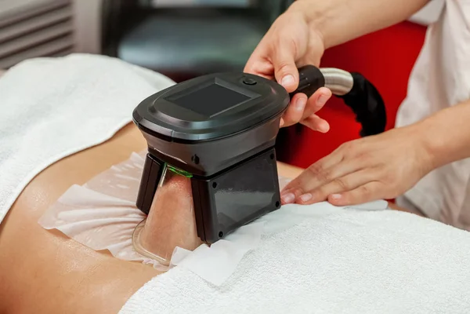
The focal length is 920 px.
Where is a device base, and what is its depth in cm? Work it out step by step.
Pixel: (236, 196)
Opposite edges: (197, 225), (276, 166)
Apparent span = sqrt((276 - 197)^2 + (225 - 166)^2) = 99 px
True span: about 10.8 cm
Distance from the camera = focal length * true span / apparent span = 920 * 10.8 / 99 = 100.4 cm
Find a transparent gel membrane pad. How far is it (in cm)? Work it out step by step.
Pixel: (128, 224)
Opposite edges: (52, 206), (252, 239)
Apparent span = sqrt((252 - 52)^2 + (239 - 206)^2) = 203 px
True span: about 23.4 cm
Distance from the camera = focal length * true span / apparent span = 920 * 23.4 / 203 = 106.0 cm
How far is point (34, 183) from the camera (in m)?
1.132
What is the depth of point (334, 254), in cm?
101.1
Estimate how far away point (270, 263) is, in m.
0.990
